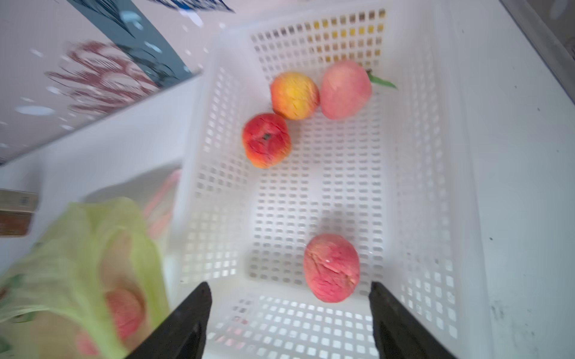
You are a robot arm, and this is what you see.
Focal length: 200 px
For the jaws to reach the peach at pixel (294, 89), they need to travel 5mm right, 67mm up and 214mm forward.
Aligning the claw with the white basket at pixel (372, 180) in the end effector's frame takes 108mm right and 33mm down.
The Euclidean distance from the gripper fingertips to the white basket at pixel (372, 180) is 206mm.
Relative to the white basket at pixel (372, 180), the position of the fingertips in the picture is lower.
